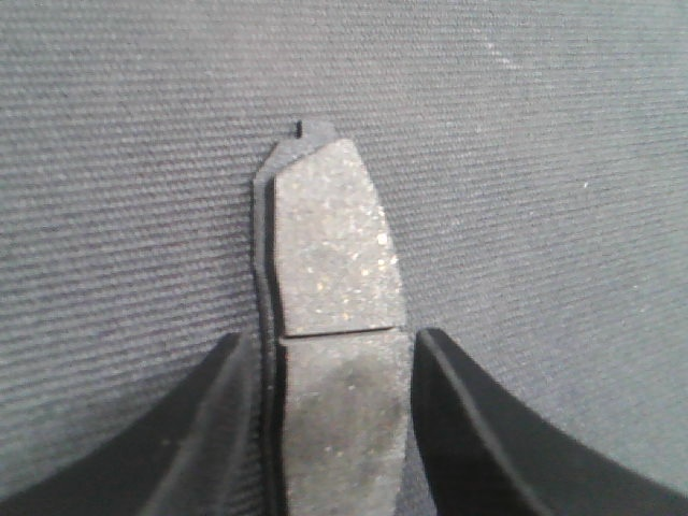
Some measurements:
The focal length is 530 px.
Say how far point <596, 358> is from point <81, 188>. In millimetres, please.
It comes to 176 millimetres.
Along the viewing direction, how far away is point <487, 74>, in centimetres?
Depth: 18.9 centimetres.
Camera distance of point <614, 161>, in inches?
That's 8.3 inches.
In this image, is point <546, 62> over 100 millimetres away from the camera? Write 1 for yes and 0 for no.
1
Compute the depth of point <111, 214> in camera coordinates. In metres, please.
It's roughly 0.132 metres from the lens.
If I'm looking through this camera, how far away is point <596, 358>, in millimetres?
Close to 191 millimetres.
